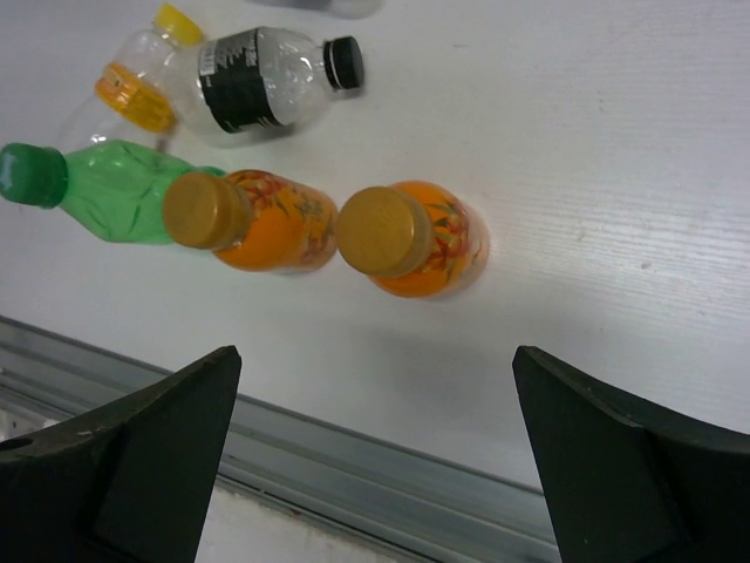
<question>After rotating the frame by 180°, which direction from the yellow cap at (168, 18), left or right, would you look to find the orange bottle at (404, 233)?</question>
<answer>left</answer>
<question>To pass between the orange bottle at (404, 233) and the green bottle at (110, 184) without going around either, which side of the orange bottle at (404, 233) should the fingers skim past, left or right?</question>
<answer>left</answer>
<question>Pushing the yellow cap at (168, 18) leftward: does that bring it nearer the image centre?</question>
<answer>no</answer>
